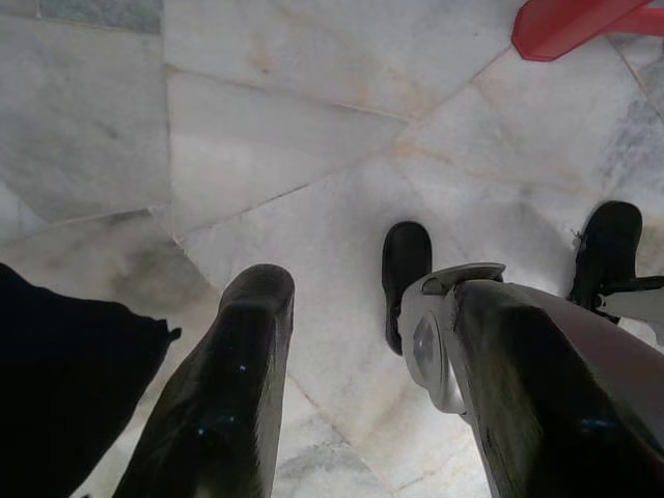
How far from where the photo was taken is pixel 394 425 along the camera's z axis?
2.204 ft

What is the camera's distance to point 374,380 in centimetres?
66.0

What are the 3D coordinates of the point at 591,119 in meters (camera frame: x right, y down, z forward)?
(0.362, -0.186, 0.600)

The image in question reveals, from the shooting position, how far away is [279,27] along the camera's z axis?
58.6 cm

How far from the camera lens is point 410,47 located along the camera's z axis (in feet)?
1.934

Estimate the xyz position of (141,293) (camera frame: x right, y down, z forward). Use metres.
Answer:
(-0.303, 0.066, 0.651)

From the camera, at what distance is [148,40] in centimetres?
59.1

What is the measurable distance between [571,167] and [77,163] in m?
0.725

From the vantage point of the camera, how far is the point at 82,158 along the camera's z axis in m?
0.621

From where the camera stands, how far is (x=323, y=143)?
0.611 m

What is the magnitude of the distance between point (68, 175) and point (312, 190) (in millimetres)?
366

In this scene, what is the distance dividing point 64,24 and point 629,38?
78.7 cm

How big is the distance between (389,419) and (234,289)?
64.5 cm

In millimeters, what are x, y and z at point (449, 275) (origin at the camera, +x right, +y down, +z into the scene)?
(91, 21, 344)

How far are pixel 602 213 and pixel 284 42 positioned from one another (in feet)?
1.698

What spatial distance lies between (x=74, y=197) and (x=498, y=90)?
642 millimetres

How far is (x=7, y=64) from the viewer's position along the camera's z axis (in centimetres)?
60.1

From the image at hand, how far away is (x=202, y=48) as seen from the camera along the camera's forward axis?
59.1cm
